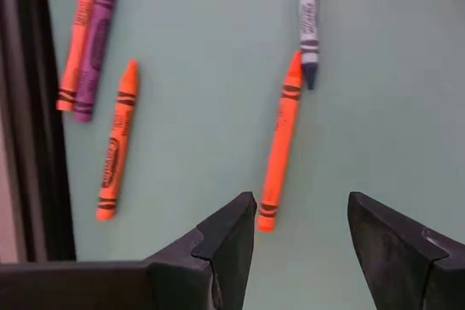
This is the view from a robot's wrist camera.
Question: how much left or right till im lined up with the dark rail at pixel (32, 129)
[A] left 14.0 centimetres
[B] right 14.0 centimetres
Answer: [A] left 14.0 centimetres

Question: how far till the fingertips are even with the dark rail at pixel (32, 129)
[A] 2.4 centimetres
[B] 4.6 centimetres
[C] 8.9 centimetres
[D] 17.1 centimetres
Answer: [B] 4.6 centimetres

